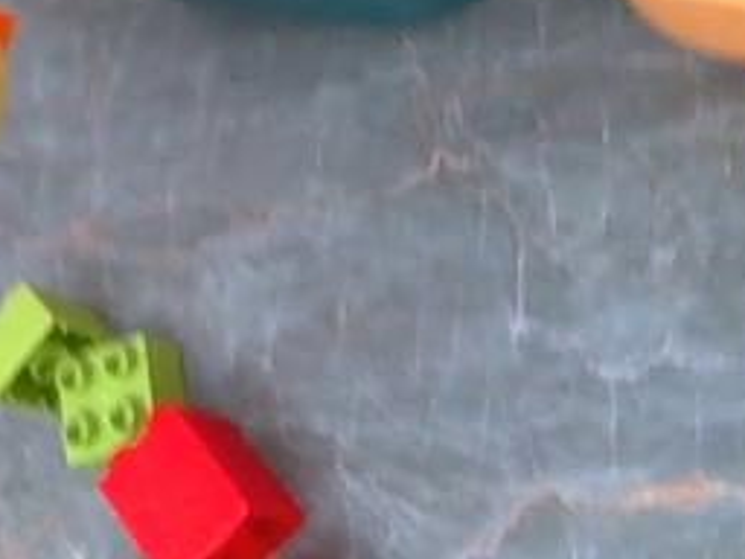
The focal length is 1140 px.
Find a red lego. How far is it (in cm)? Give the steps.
Location: (208, 510)
Edge pixels: (138, 544), (252, 449)
Size in pixels = √((252 − 138)² + (544 − 449)²) = 148 px
Actual size ≈ 3.9 cm
Depth = focal length × actual size / size in pixels = 1140 × 3.9 / 148 = 30.0 cm
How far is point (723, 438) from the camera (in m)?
0.261
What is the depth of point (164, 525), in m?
0.291
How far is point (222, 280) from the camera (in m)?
0.342
